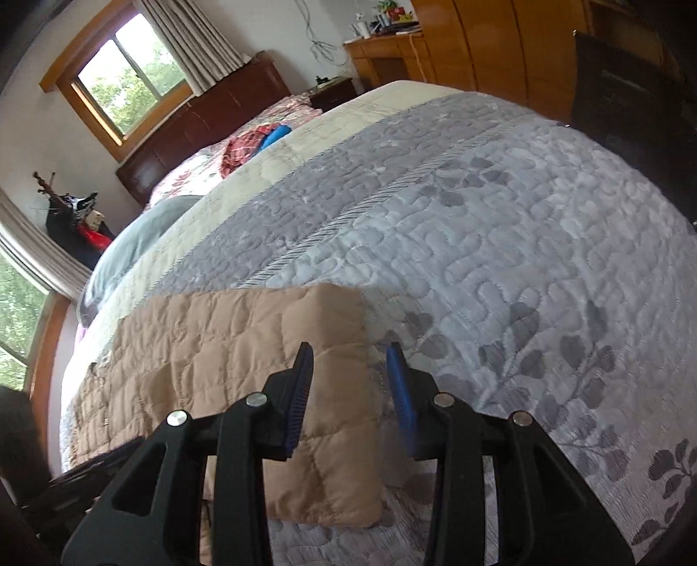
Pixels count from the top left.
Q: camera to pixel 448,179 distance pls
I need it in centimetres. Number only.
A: 22.8
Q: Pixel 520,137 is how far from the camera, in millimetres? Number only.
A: 221
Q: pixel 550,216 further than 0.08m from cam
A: Yes.
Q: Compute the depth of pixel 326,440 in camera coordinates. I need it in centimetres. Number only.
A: 13.3
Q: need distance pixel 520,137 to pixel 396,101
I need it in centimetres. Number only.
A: 23.8
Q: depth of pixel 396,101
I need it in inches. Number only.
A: 14.6
